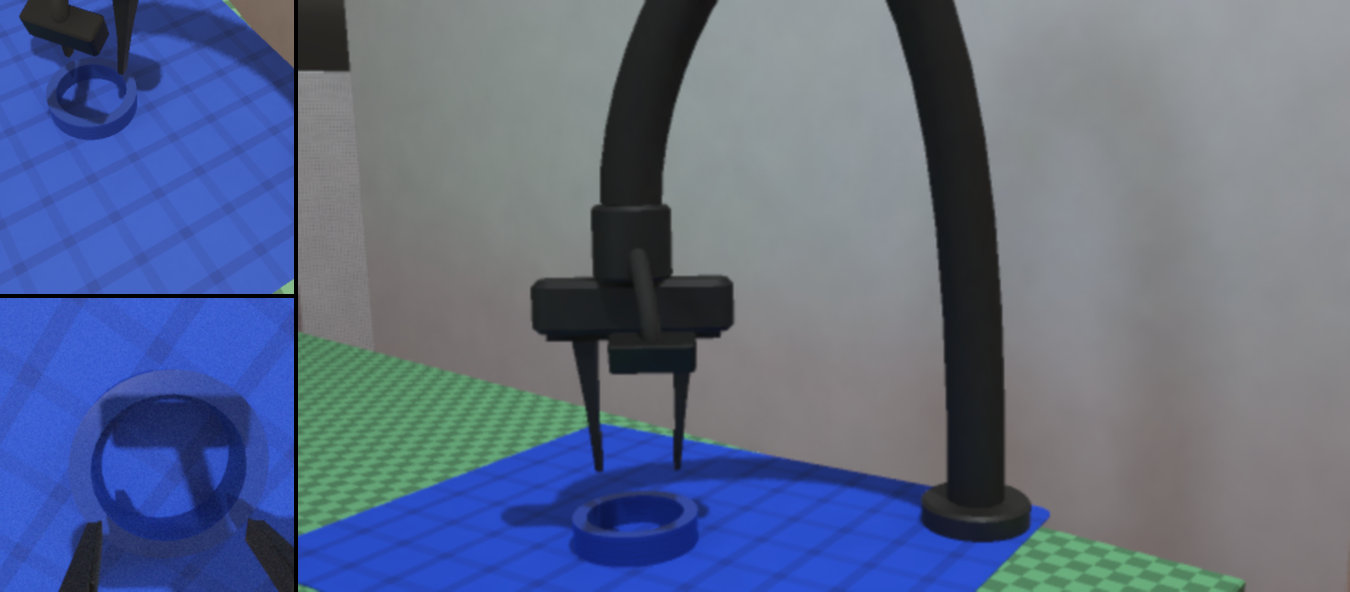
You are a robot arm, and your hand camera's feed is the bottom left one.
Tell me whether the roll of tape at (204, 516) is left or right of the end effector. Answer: Right
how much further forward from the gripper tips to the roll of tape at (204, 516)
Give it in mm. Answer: ~42 mm
